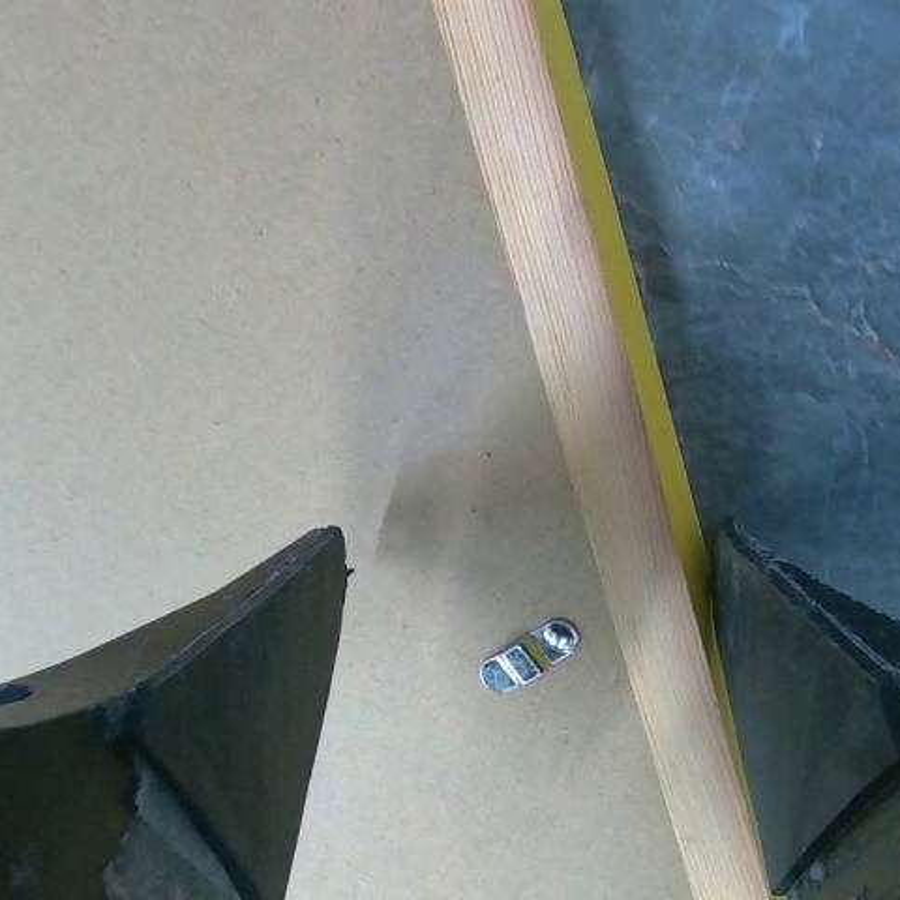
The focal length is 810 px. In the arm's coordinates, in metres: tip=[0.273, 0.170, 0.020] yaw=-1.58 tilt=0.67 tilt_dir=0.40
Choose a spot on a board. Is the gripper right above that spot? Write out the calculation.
Board: at (81, 284)
Where the gripper would land: (532, 535)
Error right in the picture ≈ -0.100 m
Error up in the picture ≈ 0.044 m
Picture right, in the arm's axes = (cos(yaw), sin(yaw)) = (cos(-1.58), sin(-1.58)) = (-0.009, -1.000)
Picture up, in the arm's axes = (-sin(yaw), cos(yaw)) = (1.000, -0.009)
Move = error right × picture right + error up × picture up = -0.100 × (-0.009, -1.000) + 0.044 × (1.000, -0.009) = (0.045, 0.100) m
Target = tip + move = (0.273, 0.170) + (0.045, 0.100) = (0.318, 0.270) m
Distance to move = √(0.045² + 0.100²) = 0.110 m
Lined up (within 0.02 m)? 0.110 ≥ 0.02, so no
